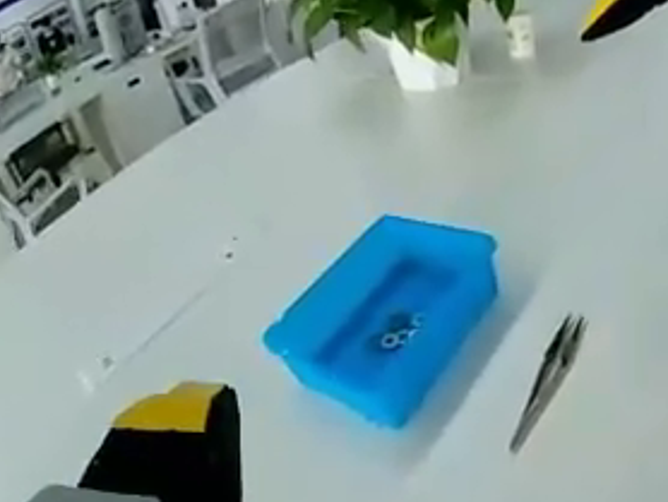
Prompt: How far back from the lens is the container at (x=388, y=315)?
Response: ~43.4 cm

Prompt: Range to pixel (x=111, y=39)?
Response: ~304.0 cm

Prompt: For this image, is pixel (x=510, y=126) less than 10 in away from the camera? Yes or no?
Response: no

